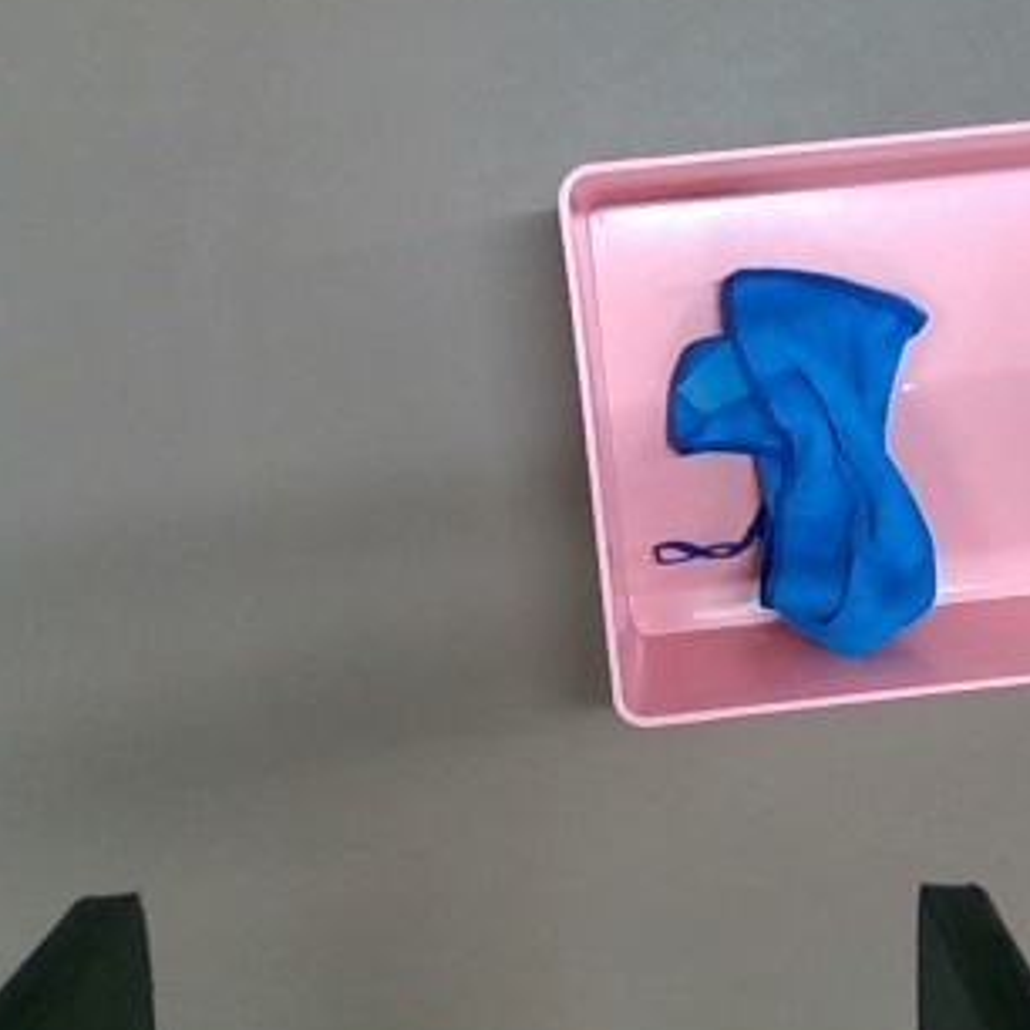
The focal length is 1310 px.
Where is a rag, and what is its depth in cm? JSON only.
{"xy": [816, 452], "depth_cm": 61.4}
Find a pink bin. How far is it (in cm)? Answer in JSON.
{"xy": [950, 139], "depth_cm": 54.3}
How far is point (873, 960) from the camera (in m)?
0.686
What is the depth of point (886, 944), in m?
0.685
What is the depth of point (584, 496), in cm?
64.8
